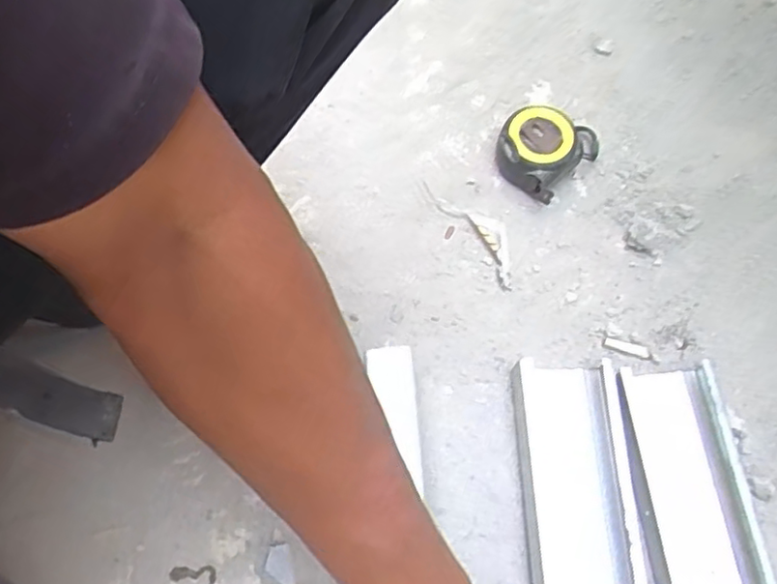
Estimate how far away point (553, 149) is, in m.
0.586
